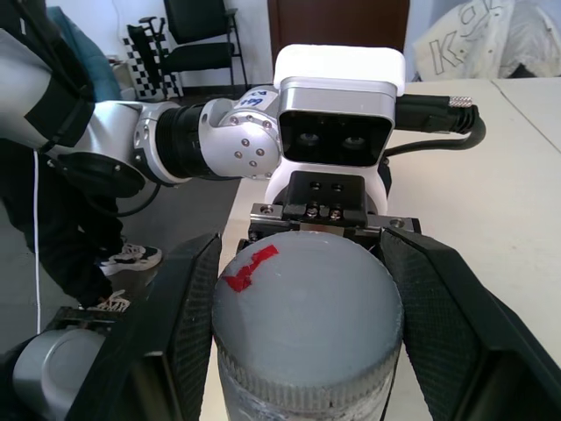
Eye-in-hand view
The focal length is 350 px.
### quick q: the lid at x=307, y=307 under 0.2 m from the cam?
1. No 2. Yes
2. Yes

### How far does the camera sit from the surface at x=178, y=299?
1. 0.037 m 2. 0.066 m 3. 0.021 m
2. 0.066 m

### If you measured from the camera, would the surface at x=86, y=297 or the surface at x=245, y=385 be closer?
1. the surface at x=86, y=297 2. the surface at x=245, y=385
2. the surface at x=245, y=385

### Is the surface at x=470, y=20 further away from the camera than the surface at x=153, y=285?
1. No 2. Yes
2. Yes

